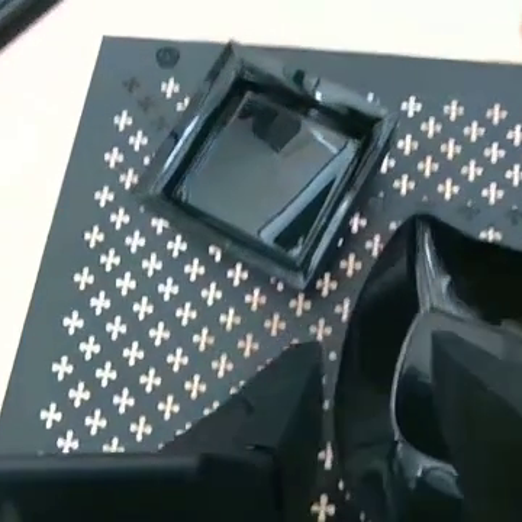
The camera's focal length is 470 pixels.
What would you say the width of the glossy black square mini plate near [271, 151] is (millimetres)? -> The glossy black square mini plate near [271, 151]: about 63mm.
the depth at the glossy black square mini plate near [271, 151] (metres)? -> 0.154m or so.
